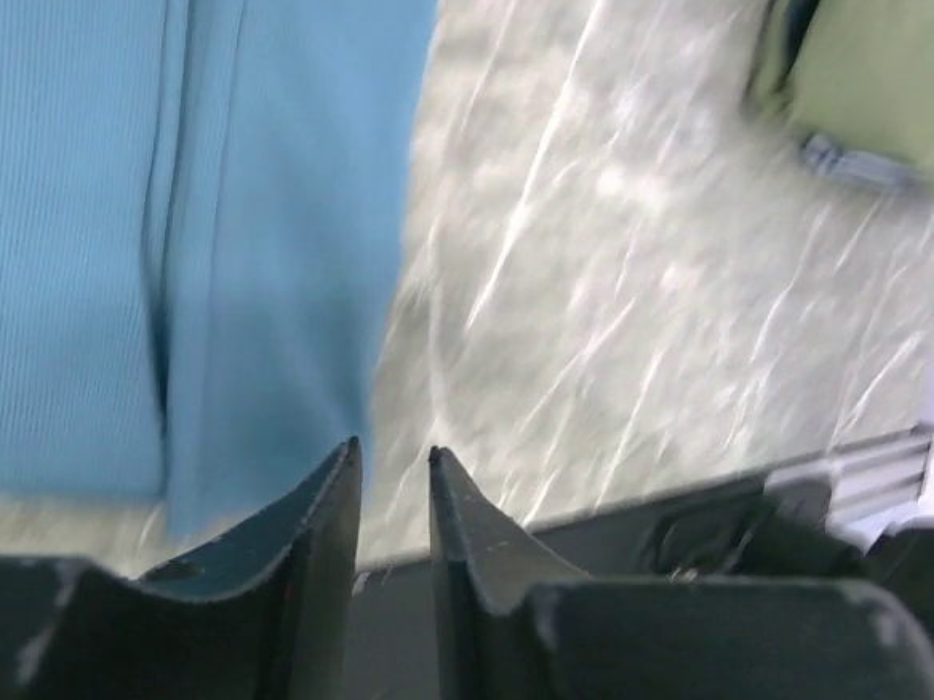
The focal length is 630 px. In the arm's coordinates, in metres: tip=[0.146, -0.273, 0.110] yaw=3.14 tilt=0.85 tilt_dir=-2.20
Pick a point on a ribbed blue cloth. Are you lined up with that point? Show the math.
Ribbed blue cloth: at (160, 181)
Spot straight below the gripper: (258, 383)
Offset right in the image ≈ -0.027 m
Offset up in the image ≈ 0.069 m
Image right, in the arm's axes = (cos(yaw), sin(yaw)) = (cos(3.14), sin(3.14)) = (-1.000, 0.002)
Image up, in the arm's axes = (-sin(yaw), cos(yaw)) = (-0.002, -1.000)
Move = offset right * image right + offset up * image up = -0.027 * (-1.000, 0.002) + 0.069 * (-0.002, -1.000) = (0.027, -0.069) m
Target = tip + move = (0.146, -0.273) + (0.027, -0.069) = (0.173, -0.342) m
Length of the move = sqrt(0.027^2 + (-0.069)^2) = 0.074 m
Lined up (within 0.02 m)? 0.074 >= 0.02, so no
